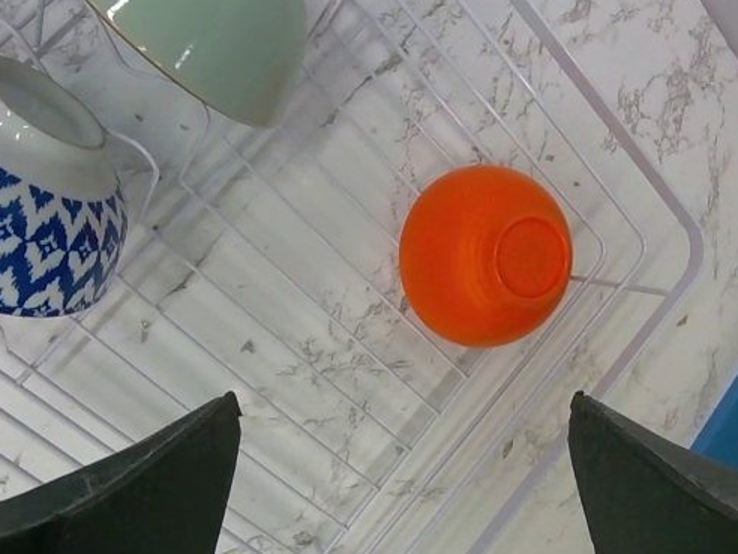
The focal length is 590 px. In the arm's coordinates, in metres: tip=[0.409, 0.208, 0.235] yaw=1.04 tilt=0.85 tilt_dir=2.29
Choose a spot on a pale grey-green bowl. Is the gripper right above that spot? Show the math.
Pale grey-green bowl: at (224, 30)
Spot straight below the gripper: (284, 343)
Offset right in the image ≈ -0.036 m
Offset up in the image ≈ 0.129 m
Image right, in the arm's axes = (cos(yaw), sin(yaw)) = (cos(1.04), sin(1.04)) = (0.506, 0.862)
Image up, in the arm's axes = (-sin(yaw), cos(yaw)) = (-0.862, 0.506)
Move = offset right × image right + offset up × image up = -0.036 × (0.506, 0.862) + 0.129 × (-0.862, 0.506) = (-0.129, 0.034) m
New position = tip + move = (0.409, 0.208) + (-0.129, 0.034) = (0.280, 0.242) m
Distance to move = √((-0.129)² + 0.034²) = 0.133 m
Lined up (within 0.02 m)? 0.133 ≥ 0.02, so no
